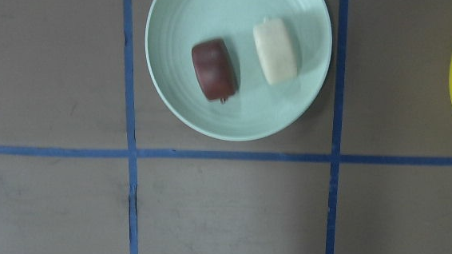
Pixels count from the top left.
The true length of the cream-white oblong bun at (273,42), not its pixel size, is 6.7 cm.
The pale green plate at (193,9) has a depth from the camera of 40.8 cm.
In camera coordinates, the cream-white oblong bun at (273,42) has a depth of 38.5 cm.
